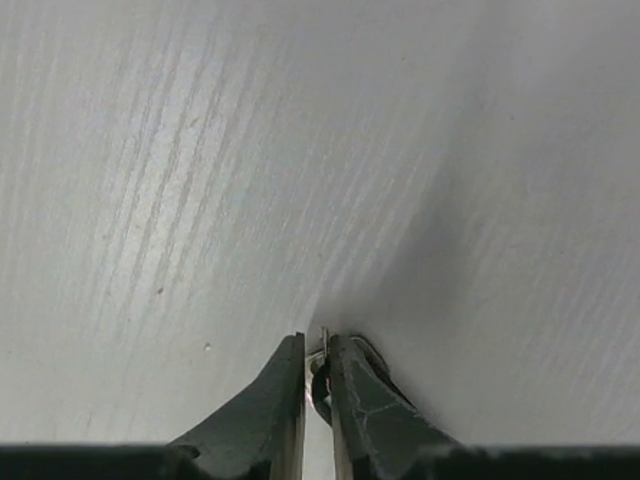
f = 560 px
the point at (x=459, y=325) → the point at (x=601, y=69) length (inches):
2.8
the point at (x=456, y=314) depth from viewpoint (inches):
6.0
sensor-to-point at (x=9, y=43) distance (inches):
5.9
the point at (x=206, y=128) range from camera (inches):
5.9
depth of the point at (x=324, y=17) (inches):
5.5
distance camera to the point at (x=459, y=325) (inches):
6.0
viewer distance to the point at (x=634, y=337) (inches):
5.8
